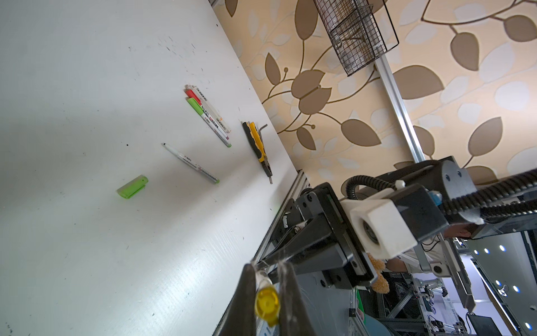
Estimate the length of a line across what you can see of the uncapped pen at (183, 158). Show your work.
True size ~ 13.3 cm
Edges: (162, 143), (218, 182)
Size in the image = sqrt((218 - 162)**2 + (182 - 143)**2) = 68 px
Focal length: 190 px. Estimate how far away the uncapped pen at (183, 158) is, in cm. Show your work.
Distance from the camera = focal length * true size / size in the image = 190 * 13.3 / 68 = 37.2 cm
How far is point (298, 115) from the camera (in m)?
0.771
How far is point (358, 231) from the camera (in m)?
0.146
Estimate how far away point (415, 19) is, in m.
0.537
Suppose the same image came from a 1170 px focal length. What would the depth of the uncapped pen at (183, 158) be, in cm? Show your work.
Distance from the camera = focal length * true size / size in the image = 1170 * 13.3 / 68 = 228.8 cm
